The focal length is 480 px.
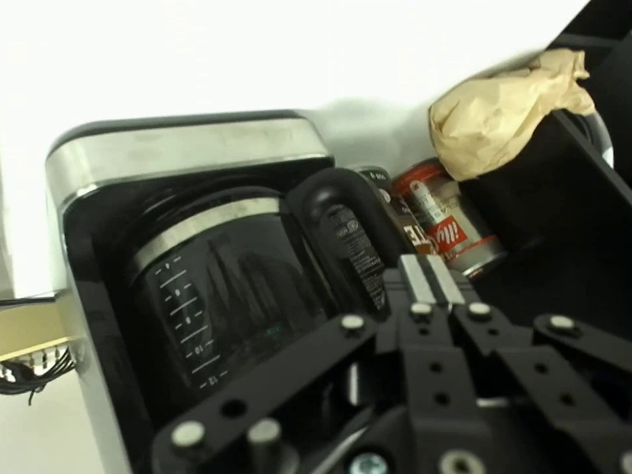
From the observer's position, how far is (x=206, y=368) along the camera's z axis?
0.272 m

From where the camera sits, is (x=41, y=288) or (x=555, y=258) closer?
(x=41, y=288)

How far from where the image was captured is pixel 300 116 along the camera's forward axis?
381 mm

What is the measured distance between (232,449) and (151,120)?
0.883ft

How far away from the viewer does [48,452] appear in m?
0.519

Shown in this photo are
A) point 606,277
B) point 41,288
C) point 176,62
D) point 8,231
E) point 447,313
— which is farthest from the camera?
point 606,277

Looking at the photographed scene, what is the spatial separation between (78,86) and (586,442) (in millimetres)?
281

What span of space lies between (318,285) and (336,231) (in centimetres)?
4.0

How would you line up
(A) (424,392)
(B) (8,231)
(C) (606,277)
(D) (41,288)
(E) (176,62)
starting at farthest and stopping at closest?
(C) (606,277)
(D) (41,288)
(B) (8,231)
(E) (176,62)
(A) (424,392)

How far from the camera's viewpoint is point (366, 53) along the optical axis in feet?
1.164

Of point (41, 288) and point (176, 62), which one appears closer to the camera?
point (176, 62)

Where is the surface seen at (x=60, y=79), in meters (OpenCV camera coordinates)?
(-0.133, -0.082, 0.257)

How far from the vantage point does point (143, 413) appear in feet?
0.896

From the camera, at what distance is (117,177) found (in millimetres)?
282

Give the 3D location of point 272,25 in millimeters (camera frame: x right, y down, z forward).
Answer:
(-26, -127, 291)

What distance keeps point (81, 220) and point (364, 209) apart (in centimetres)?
17.3

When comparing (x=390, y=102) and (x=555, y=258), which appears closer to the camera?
(x=390, y=102)

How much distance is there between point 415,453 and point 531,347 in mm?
45

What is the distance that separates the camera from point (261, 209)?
317 millimetres

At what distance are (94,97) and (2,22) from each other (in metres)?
0.062

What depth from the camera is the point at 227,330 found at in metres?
0.281

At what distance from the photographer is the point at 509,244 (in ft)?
1.902

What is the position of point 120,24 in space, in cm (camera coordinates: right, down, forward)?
(-9.7, -10.6, 24.6)
